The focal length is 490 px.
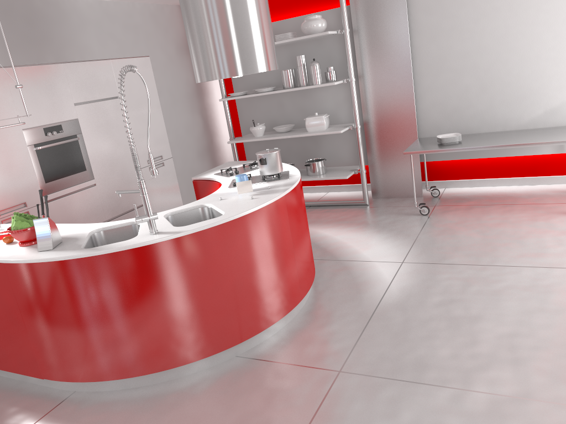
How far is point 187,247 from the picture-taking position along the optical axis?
2731 mm

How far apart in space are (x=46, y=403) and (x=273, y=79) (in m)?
4.38

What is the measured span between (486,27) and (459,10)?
12.6 inches

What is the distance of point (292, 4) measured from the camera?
5.95 meters

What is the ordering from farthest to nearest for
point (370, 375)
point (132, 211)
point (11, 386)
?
point (132, 211) > point (11, 386) > point (370, 375)

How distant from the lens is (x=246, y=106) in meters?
6.33

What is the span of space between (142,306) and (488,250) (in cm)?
272

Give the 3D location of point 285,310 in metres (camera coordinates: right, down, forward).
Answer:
(0.02, 0.65, 3.24)

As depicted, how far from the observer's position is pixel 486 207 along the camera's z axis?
16.2ft

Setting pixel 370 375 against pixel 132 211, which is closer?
pixel 370 375

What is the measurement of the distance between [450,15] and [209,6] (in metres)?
2.79

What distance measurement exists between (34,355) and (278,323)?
1.50 meters

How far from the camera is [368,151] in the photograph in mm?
5729

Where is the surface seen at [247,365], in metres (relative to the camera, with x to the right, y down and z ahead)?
(-0.21, 0.92, 2.92)

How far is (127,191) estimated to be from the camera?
2.75 meters

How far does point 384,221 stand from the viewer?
5040 mm

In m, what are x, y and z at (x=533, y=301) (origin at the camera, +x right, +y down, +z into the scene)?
(1.58, 0.57, 3.10)

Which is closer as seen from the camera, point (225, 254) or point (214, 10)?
point (225, 254)

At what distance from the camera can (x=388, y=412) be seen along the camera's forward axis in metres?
2.35

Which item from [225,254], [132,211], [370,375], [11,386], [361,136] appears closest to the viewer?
[370,375]

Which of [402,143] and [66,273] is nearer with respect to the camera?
[66,273]

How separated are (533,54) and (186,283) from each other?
4.07 meters

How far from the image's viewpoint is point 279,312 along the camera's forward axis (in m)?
3.20
